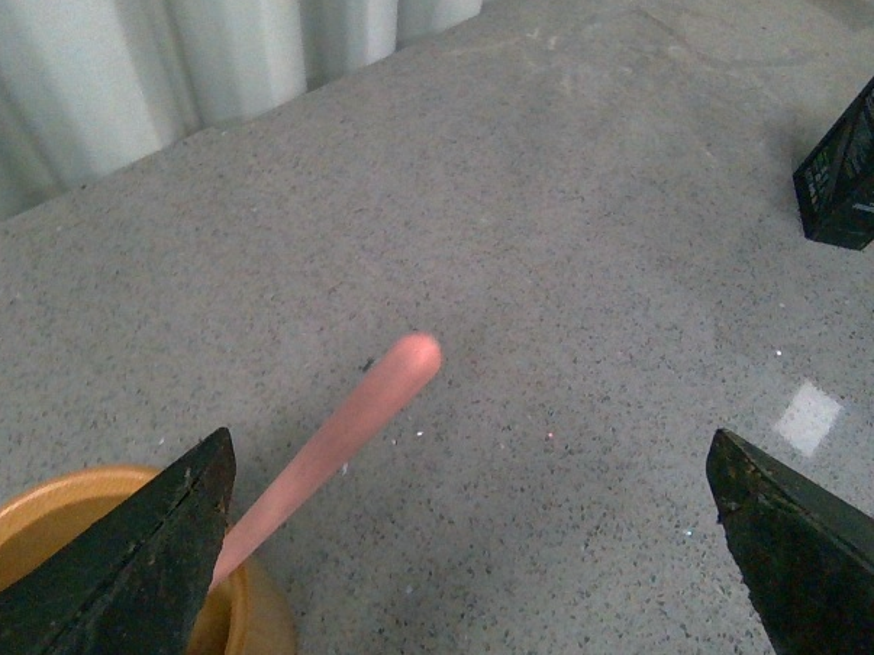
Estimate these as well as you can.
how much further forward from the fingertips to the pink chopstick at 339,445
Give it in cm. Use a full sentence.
Depth-wise, along the approach, the pink chopstick at 339,445 lies in front of the fingers by 0.8 centimeters.

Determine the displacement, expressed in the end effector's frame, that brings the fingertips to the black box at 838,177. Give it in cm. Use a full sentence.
In the gripper frame, the offset from the fingertips to the black box at 838,177 is 29.2 centimeters to the right, 4.8 centimeters down and 32.2 centimeters forward.

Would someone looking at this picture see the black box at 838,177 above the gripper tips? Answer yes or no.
Yes.

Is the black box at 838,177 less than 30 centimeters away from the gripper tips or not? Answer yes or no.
No

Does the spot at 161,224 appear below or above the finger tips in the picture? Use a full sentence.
In the picture, the spot at 161,224 is above the finger tips.

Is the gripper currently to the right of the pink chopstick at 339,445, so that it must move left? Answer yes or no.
Yes

